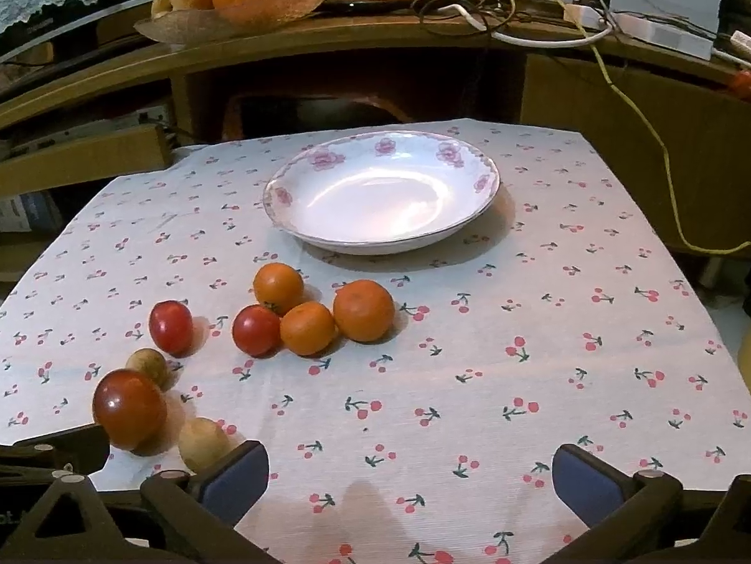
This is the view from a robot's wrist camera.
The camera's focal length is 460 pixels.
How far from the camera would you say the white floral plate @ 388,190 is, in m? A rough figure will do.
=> Approximately 0.38 metres.
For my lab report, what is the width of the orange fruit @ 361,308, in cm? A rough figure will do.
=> Approximately 3 centimetres.
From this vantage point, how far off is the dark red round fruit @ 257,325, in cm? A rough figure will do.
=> About 25 centimetres from the camera.
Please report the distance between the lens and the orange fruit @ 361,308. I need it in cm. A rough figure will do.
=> Roughly 25 centimetres from the viewpoint.
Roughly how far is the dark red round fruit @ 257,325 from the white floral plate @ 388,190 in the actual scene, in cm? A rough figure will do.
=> That's roughly 18 centimetres.
